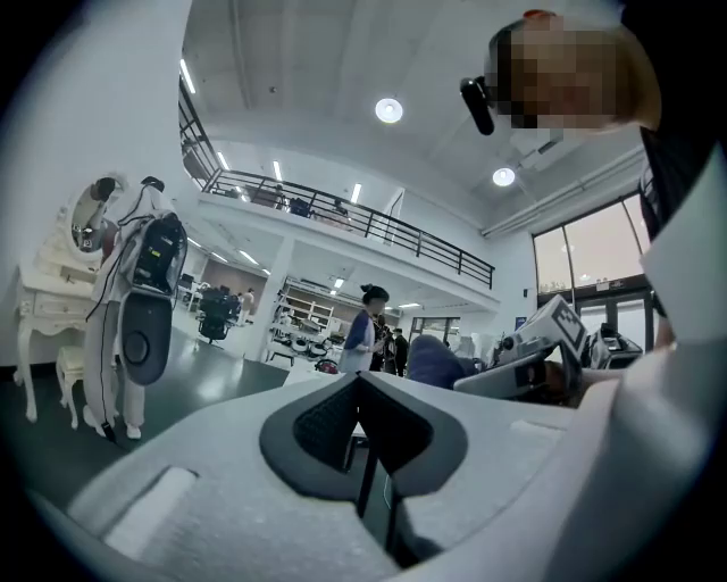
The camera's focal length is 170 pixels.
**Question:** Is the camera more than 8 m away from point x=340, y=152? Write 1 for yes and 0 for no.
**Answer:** 0

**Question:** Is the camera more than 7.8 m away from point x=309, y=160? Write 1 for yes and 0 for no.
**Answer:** 0

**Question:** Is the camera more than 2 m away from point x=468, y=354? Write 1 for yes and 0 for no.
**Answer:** 1

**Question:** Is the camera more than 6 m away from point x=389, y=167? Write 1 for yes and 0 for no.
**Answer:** 0

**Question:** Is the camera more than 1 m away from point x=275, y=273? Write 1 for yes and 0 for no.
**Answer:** 1

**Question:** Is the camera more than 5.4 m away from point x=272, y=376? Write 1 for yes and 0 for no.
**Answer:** 0

